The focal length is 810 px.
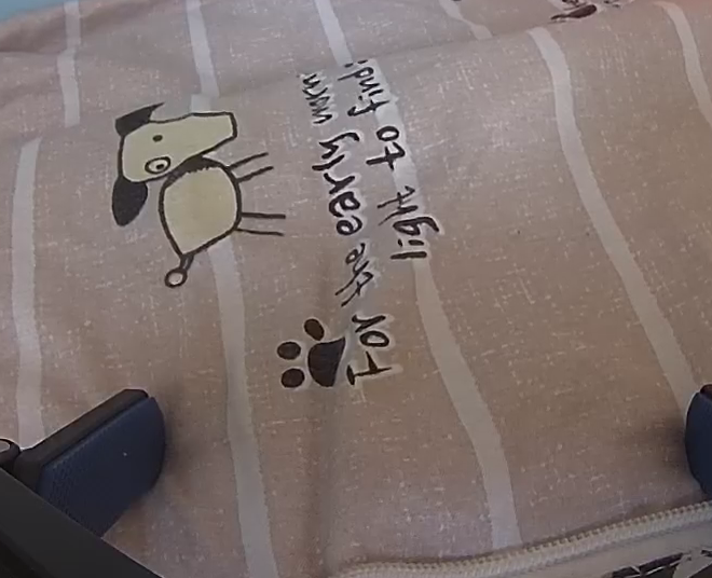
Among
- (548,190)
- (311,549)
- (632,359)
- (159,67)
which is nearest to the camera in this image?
(311,549)

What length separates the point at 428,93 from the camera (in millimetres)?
191

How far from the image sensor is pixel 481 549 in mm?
124

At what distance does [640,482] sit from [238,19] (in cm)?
20.4

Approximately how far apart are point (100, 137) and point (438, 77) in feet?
0.29

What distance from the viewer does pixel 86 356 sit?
0.16m

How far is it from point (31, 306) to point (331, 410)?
0.07 metres

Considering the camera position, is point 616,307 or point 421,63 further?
point 421,63

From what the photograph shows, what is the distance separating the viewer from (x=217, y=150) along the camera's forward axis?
7.33 inches

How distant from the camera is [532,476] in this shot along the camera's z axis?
0.13m

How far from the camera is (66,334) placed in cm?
16.0

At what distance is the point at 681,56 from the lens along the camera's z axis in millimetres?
205

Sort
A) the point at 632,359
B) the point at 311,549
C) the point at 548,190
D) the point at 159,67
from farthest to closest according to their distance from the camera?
the point at 159,67 → the point at 548,190 → the point at 632,359 → the point at 311,549

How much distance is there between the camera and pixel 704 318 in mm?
156

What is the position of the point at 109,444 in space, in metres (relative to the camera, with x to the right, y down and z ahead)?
(-0.038, 0.025, 0.120)

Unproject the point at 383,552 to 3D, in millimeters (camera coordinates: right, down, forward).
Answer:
(4, 42, 125)

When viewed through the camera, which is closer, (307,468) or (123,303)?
(307,468)

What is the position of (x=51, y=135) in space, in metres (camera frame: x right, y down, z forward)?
(-0.081, -0.039, 0.200)

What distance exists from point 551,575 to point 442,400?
0.127 ft

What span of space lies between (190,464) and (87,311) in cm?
4.5

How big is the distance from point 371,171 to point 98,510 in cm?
10.1

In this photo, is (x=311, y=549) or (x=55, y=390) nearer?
(x=311, y=549)

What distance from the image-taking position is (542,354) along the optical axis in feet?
0.50
